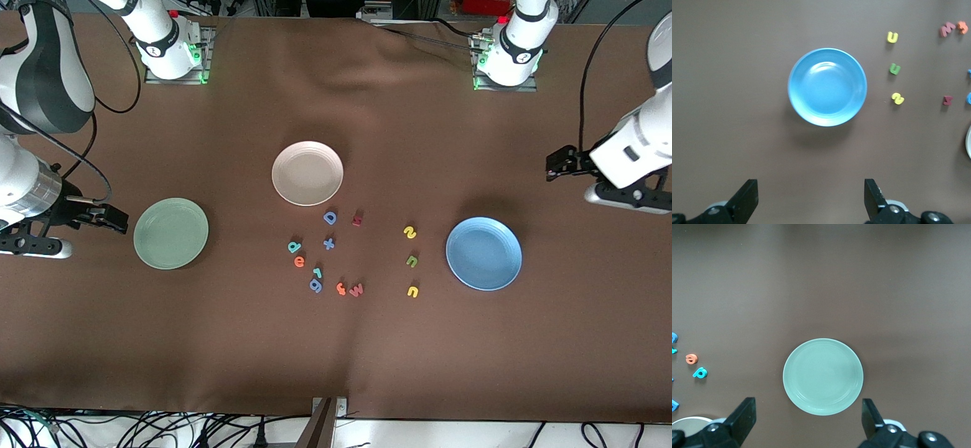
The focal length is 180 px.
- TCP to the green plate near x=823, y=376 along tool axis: 297 millimetres
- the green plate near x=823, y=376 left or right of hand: right
